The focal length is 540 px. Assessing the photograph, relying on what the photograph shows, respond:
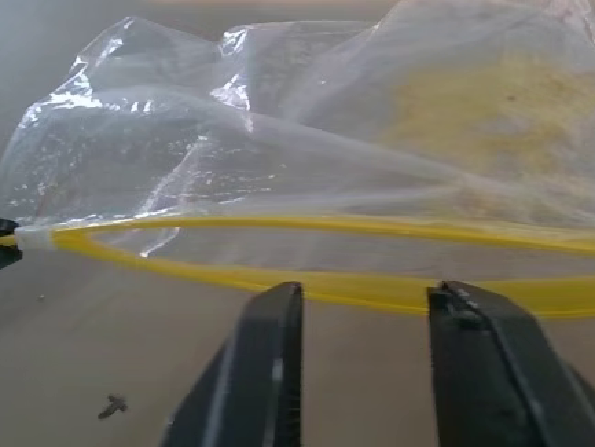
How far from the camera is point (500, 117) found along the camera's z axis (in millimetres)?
153

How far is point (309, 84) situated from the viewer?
0.171 m

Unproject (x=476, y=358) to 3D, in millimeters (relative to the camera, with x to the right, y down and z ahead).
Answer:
(24, 18, 72)

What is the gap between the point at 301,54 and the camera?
0.628ft

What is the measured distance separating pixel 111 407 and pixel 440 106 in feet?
0.405

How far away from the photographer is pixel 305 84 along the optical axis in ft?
0.563

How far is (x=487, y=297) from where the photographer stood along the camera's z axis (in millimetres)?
83

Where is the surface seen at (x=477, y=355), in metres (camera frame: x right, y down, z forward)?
(0.024, 0.018, 0.072)

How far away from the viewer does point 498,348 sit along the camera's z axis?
6.9cm

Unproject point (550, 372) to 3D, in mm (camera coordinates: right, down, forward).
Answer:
(31, 18, 64)

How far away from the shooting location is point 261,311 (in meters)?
0.081

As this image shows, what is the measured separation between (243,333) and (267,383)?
10mm

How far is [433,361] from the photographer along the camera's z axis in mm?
92

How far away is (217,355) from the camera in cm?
7.5
